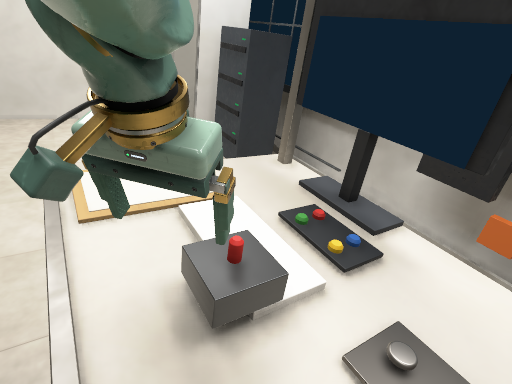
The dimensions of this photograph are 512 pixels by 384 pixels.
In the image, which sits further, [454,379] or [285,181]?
[285,181]

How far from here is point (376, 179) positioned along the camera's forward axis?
2.712m

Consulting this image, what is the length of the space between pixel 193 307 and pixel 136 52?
0.351m

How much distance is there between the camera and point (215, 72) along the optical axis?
3258 mm

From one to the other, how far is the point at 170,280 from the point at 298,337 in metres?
0.206

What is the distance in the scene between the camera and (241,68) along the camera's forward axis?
8.928 ft

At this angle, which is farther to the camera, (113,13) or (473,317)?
(473,317)

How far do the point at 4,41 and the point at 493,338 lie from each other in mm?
4314

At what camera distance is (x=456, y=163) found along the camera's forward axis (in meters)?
0.527

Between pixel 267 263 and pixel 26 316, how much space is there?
1408 millimetres

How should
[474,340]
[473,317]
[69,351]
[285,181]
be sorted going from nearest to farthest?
1. [69,351]
2. [474,340]
3. [473,317]
4. [285,181]

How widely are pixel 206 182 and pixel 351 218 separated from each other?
0.529 m

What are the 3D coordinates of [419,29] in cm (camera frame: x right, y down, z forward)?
(29.8, -29.6, 54.7)

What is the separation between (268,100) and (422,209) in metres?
1.678

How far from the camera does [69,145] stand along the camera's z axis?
0.185m

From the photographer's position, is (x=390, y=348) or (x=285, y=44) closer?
(x=390, y=348)

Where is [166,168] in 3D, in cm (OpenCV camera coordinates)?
(-7.0, -1.8, 23.5)

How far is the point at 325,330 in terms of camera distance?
419 millimetres

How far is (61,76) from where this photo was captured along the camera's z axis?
3456mm

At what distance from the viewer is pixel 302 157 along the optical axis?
3502 millimetres

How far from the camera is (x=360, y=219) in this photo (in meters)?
0.681

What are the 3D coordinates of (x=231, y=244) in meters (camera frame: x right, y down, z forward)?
(-0.032, 0.068, 0.391)

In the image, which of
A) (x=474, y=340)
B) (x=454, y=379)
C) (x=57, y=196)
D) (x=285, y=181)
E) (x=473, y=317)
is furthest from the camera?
(x=285, y=181)
